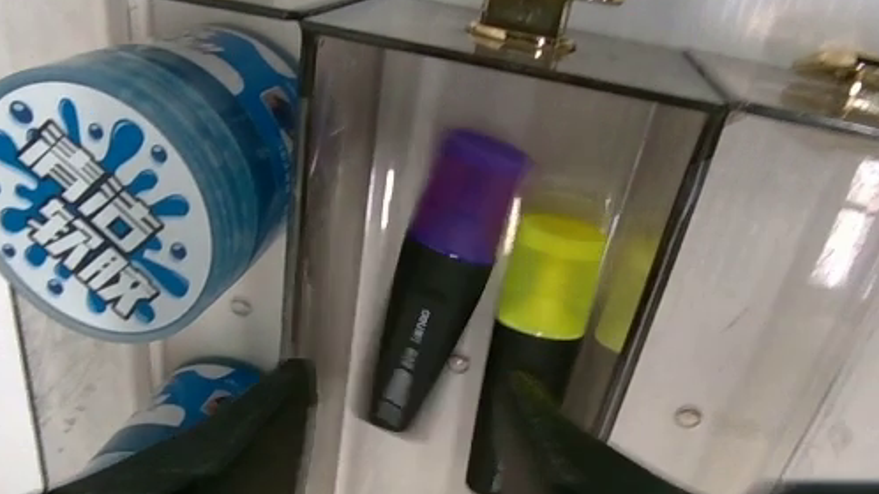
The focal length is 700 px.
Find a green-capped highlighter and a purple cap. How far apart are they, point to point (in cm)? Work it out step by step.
Green-capped highlighter: at (556, 254), depth ~ 19.3 cm
Purple cap: at (477, 173), depth ~ 18.9 cm
Gap in the image plane ~ 3.1 cm
Depth gap = 19.3 - 18.9 = 0.4 cm
Straight-line distance = sqrt(gap in the image plane**2 + depth gap**2) = sqrt(3.1**2 + 0.4**2) = 3.1 cm
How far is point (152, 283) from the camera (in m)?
0.155
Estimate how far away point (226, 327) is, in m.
0.248
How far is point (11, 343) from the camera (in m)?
0.273
